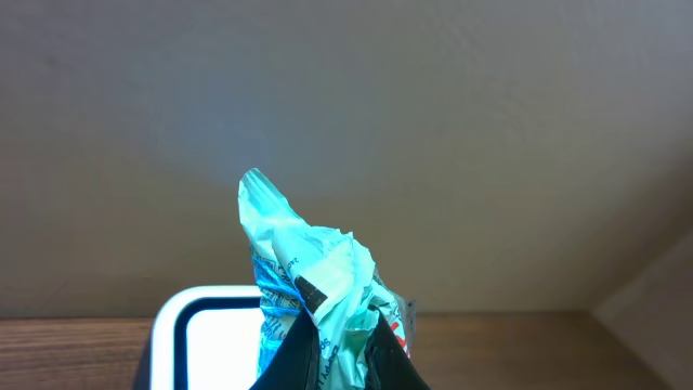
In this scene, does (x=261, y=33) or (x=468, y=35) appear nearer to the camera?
(x=261, y=33)

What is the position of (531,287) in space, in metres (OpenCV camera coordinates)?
(0.274, 0.136, 0.508)

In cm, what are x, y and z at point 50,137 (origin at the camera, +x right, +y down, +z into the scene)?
(-13.7, -2.7, 16.2)

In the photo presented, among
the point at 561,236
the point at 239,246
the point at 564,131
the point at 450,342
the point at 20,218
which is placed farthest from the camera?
the point at 561,236

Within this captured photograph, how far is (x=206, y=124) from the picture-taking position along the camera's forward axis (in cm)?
18.7

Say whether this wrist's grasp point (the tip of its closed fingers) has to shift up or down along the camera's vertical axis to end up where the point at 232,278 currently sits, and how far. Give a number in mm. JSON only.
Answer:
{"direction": "down", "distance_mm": 29}

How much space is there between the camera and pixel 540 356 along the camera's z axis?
48.8 centimetres

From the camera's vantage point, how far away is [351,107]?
0.703 feet

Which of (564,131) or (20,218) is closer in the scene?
(20,218)

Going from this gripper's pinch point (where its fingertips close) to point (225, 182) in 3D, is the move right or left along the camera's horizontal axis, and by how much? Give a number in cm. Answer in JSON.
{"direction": "left", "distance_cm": 7.1}

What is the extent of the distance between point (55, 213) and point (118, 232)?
31mm

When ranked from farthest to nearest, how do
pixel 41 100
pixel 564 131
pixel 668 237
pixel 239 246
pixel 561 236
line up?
1. pixel 668 237
2. pixel 561 236
3. pixel 564 131
4. pixel 239 246
5. pixel 41 100

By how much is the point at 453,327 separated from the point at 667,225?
1.454 feet

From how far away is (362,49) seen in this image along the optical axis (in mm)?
194

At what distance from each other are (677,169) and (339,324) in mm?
585

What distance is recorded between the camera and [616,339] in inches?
26.58

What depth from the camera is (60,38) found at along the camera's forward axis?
0.466 ft

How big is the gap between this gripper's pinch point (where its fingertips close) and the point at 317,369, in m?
0.021

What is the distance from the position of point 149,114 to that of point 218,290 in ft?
0.319

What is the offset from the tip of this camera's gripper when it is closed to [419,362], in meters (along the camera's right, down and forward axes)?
(0.078, 0.137, 0.261)

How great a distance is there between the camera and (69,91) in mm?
154

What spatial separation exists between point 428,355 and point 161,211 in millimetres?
303

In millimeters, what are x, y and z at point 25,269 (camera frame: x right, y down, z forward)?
(-179, 42, 196)

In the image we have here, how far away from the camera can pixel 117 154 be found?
17.8 cm

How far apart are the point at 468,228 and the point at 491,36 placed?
0.612 feet

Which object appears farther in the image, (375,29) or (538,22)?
(538,22)

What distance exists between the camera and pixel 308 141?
0.217 meters
